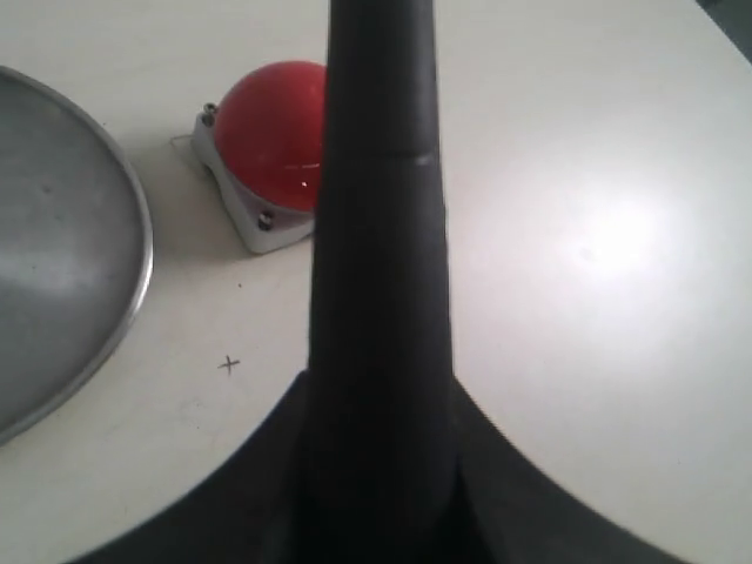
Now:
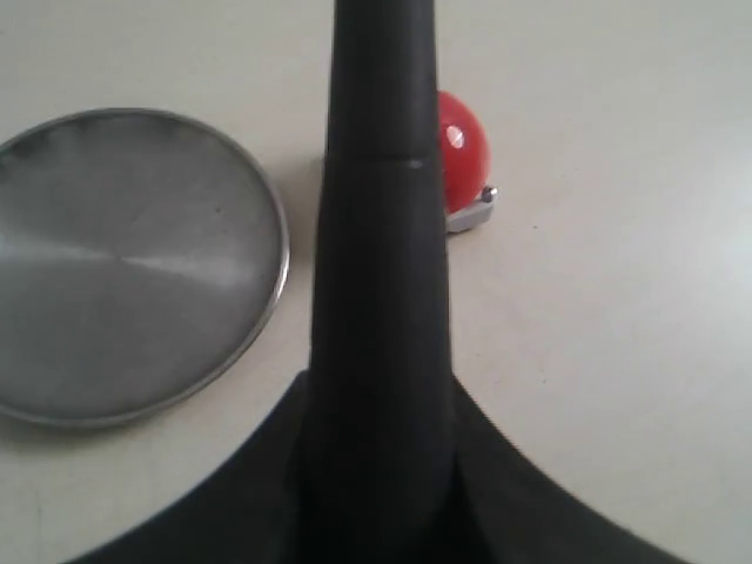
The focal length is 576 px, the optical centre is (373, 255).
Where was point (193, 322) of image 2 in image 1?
[16, 335]
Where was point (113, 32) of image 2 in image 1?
out of view
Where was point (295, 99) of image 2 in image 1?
[147, 64]
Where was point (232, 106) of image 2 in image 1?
[62, 61]
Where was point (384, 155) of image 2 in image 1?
moved
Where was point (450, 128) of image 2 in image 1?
hidden
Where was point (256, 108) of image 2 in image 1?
[96, 68]
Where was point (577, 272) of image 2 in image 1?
[455, 275]
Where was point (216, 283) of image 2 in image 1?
[49, 284]
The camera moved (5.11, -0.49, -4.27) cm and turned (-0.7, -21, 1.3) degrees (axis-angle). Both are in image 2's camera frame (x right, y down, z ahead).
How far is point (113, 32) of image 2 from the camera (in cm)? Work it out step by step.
In image 1: out of view, so can't triangulate
Depth by eye: about 42.7 cm
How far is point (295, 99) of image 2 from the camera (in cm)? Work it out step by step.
In image 1: (147, 64)
Lens distortion: small
Corrected for the turn = (147, 64) rotated by (0.7, 21, -1.3) degrees = (364, 72)
Disparity in x = 364 - 295 = 69 px
Pixels from centre = 364 - 373 = -9 px
Depth = (focal length * move right - pixels from centre * move ahead) / disparity = (576 * 5.11 - (-9) * (-4.27)) / 69 = (2943.36 - 38.43) / 69 = 2904.93 / 69 = 42.1 cm
